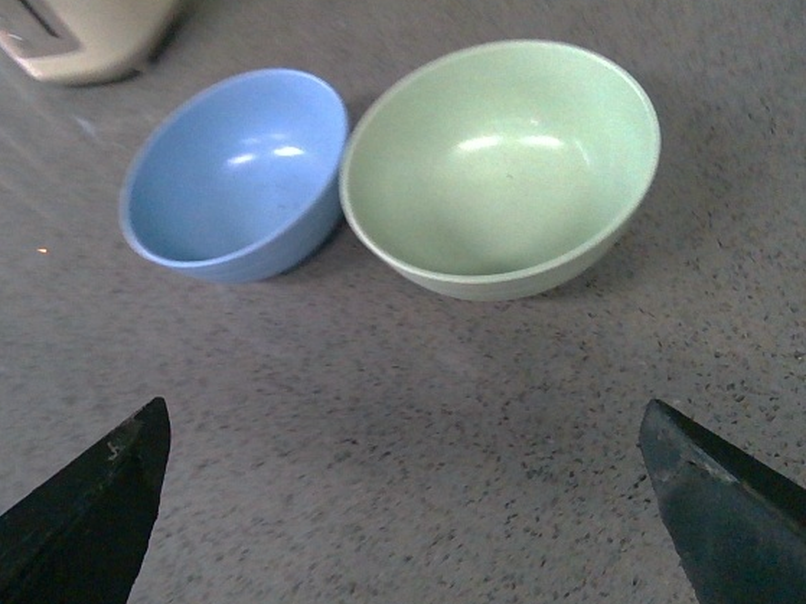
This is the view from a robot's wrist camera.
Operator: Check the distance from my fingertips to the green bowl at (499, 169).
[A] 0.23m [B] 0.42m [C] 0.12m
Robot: [A]
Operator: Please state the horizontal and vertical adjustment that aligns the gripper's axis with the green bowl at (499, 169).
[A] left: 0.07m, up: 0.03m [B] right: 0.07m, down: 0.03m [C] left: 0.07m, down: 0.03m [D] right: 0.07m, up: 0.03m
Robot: [B]
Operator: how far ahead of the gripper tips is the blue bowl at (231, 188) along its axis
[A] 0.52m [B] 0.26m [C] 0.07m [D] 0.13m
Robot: [B]
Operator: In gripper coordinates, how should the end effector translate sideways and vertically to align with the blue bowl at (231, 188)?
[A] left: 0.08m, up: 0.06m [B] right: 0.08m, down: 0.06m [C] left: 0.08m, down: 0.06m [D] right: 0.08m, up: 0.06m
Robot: [C]
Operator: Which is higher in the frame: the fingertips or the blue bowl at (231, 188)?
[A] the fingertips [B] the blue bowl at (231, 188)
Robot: [B]
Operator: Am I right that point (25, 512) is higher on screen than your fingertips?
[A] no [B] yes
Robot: [A]
